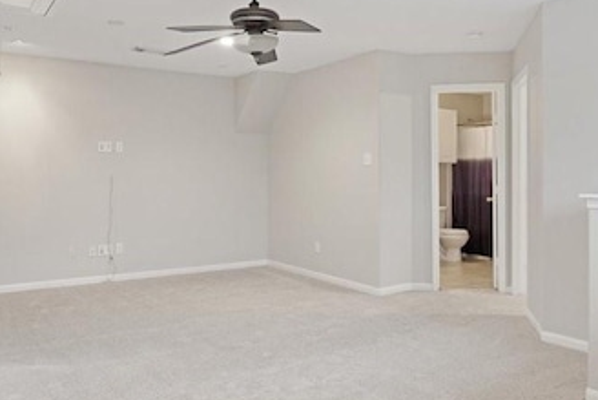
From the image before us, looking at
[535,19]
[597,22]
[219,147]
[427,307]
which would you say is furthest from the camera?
[219,147]

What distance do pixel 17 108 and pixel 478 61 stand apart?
16.0 ft

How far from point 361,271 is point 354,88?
1.95 m

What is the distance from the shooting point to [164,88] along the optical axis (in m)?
7.15

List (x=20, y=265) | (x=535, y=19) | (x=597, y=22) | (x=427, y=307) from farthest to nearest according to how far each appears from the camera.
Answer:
(x=20, y=265) → (x=427, y=307) → (x=535, y=19) → (x=597, y=22)

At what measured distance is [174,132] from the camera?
7.26m

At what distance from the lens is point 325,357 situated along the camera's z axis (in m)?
3.99

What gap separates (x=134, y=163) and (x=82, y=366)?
11.4 ft

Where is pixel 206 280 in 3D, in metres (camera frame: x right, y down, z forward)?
(-1.05, 0.92, 6.86)

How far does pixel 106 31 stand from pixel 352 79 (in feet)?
8.24

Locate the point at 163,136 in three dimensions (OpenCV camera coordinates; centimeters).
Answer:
(-165, -79, 718)

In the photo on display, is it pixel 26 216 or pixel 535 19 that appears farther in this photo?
pixel 26 216

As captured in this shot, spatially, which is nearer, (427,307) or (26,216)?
(427,307)

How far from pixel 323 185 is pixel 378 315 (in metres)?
2.09

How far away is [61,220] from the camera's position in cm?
659

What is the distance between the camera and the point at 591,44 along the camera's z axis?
3.79 metres

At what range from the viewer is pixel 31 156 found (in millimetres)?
6399

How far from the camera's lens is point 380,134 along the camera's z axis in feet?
19.3

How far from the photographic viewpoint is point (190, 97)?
24.1 feet

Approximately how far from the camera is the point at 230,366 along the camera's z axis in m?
3.84

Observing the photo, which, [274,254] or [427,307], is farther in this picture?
[274,254]

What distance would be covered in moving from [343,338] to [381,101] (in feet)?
8.47

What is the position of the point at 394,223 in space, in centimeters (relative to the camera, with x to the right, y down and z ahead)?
(100, 24, 598)
